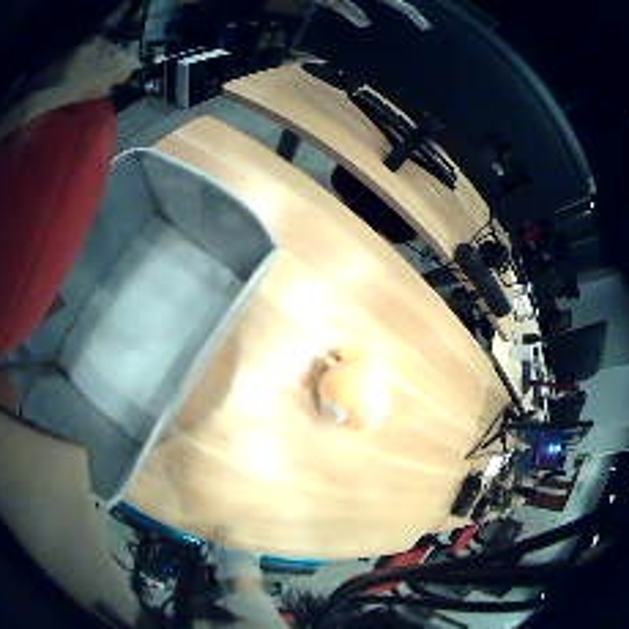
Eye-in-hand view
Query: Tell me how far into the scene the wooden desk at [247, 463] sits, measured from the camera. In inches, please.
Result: 11 in
